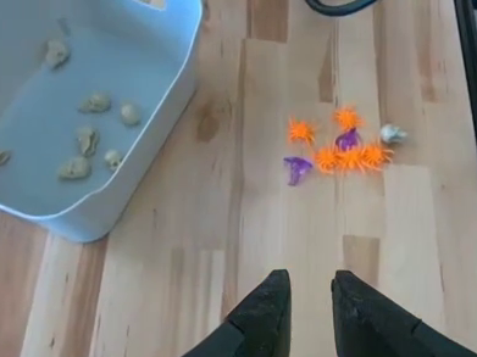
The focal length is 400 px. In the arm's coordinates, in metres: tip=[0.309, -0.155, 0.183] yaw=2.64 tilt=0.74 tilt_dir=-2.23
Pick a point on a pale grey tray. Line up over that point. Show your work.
Pale grey tray: at (149, 134)
Spot straight below the gripper: (257, 346)
Offset right in the image: about -0.083 m
Offset up in the image: about 0.139 m
Image right, in the arm's axes = (cos(yaw), sin(yaw)) = (cos(2.64), sin(2.64)) = (-0.877, 0.481)
Image up, in the arm's axes = (-sin(yaw), cos(yaw)) = (-0.481, -0.877)
Move = offset right * image right + offset up * image up = -0.083 * (-0.877, 0.481) + 0.139 * (-0.481, -0.877) = (0.006, -0.162) m
Target = tip + move = (0.309, -0.155) + (0.006, -0.162) = (0.315, -0.317) m
Distance to move = sqrt(0.006^2 + (-0.162)^2) = 0.162 m
Lined up before the move (within 0.02 m)? 0.162 >= 0.02, so no
